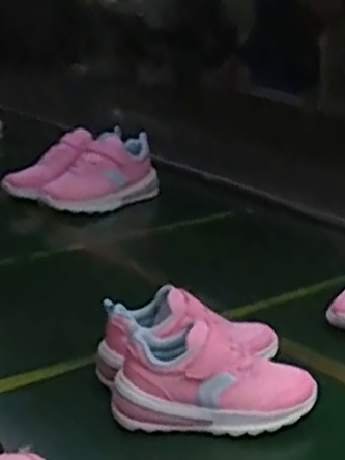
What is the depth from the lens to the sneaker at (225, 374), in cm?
76.9
